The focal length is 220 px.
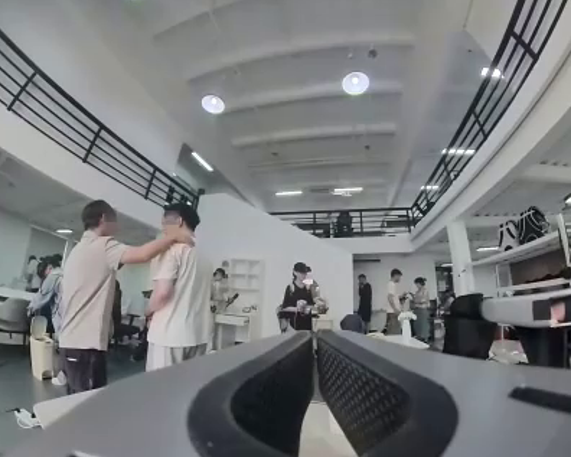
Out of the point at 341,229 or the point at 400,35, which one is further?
the point at 341,229

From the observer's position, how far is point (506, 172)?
1625 millimetres

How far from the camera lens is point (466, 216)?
9.328 feet

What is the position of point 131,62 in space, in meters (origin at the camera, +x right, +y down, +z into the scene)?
(-3.334, -3.398, 3.404)

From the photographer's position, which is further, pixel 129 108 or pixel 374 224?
pixel 374 224

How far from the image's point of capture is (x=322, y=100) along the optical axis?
5192mm

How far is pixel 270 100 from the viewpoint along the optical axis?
17.321 feet

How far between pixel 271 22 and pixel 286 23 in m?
0.30

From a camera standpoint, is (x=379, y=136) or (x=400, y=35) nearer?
(x=400, y=35)

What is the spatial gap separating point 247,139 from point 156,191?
136.16 inches

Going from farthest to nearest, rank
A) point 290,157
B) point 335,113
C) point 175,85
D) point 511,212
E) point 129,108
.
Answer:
1. point 290,157
2. point 335,113
3. point 175,85
4. point 129,108
5. point 511,212

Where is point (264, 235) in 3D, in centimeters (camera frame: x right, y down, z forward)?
(-47.7, 16.6, 493.3)

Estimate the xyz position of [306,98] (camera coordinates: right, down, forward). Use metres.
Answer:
(0.491, -3.412, 5.121)

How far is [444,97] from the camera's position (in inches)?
143.26

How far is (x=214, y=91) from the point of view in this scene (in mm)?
5178

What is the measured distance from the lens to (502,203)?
2.78 metres

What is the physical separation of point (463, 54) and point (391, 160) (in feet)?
13.58

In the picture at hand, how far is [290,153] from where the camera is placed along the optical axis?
23.545 ft

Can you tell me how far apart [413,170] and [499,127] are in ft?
16.35

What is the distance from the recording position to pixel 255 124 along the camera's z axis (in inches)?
247.44

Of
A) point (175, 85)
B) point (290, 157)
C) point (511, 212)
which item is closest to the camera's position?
point (511, 212)

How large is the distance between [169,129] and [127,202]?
2273mm

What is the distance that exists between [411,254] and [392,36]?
17.639 feet
